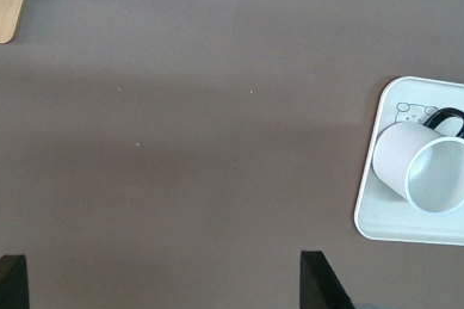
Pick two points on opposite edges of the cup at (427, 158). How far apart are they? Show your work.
Actual span ≈ 10.9 cm
Opposite edges: (415, 121), (444, 212)
Apparent span = √((444 - 415)² + (212 - 121)²) = 96 px
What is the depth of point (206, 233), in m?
0.572
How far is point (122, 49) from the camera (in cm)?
51.4
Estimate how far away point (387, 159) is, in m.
0.548
